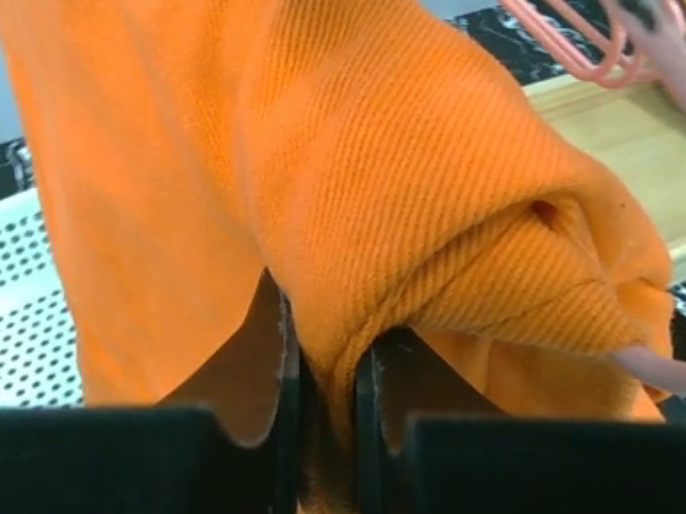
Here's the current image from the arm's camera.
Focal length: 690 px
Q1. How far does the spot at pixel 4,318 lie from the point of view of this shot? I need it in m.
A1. Roughly 0.570 metres from the viewpoint.

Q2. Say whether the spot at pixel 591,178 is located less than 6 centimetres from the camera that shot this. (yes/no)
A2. no

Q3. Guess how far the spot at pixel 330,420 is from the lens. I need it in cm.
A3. It's about 10.4 centimetres away.

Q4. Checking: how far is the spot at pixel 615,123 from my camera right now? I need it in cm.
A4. Estimated at 73.0 centimetres.

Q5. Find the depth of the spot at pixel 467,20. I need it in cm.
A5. The spot at pixel 467,20 sits about 85.6 centimetres away.

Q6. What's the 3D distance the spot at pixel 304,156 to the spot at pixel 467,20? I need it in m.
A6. Around 0.815 metres, point to point.

